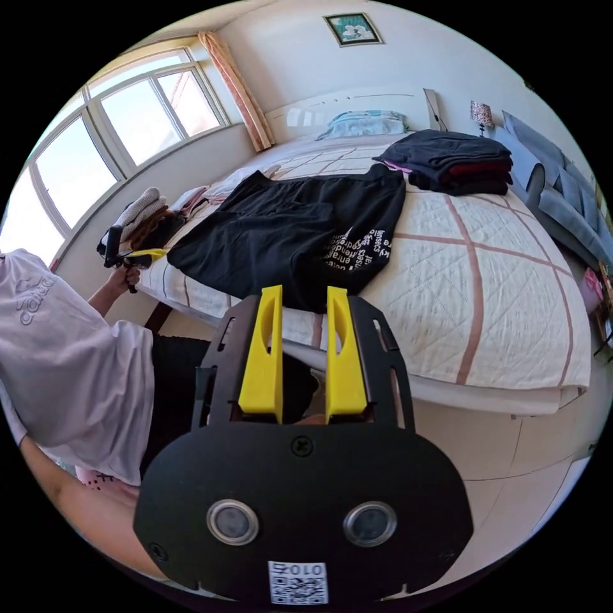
distance camera to point (209,227) ... 17.0 in
3D dist point (209,227) to point (375,223) ... 17.3 in
point (285,252) vs point (223,164) nearer ... Point (285,252)
point (230,165) observed depth ... 53.3 in
